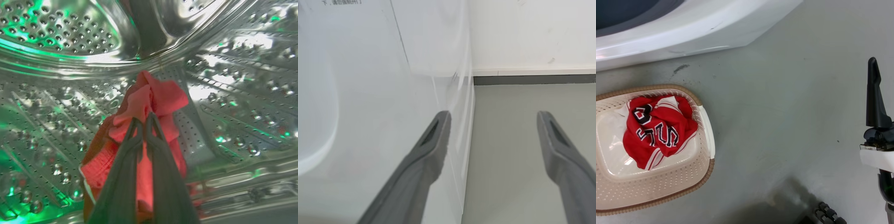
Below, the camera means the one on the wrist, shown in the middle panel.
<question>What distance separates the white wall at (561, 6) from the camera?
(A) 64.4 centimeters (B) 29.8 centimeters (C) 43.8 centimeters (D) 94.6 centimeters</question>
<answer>A</answer>
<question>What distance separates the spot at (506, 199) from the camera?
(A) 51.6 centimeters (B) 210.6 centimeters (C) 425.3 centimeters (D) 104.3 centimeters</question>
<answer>A</answer>
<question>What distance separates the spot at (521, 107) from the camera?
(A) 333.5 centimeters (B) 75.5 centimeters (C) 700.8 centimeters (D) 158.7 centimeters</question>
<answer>B</answer>
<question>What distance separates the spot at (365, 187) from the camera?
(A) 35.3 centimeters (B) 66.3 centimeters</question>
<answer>A</answer>
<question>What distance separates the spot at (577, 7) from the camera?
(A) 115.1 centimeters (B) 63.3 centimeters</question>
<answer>B</answer>
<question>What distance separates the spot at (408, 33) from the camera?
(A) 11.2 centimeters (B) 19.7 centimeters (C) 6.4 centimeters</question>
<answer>B</answer>
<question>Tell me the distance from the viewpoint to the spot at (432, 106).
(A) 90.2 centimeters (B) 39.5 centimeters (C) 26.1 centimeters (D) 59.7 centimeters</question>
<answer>C</answer>
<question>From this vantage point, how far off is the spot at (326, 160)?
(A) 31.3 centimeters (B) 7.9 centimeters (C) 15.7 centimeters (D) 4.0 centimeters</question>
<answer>A</answer>
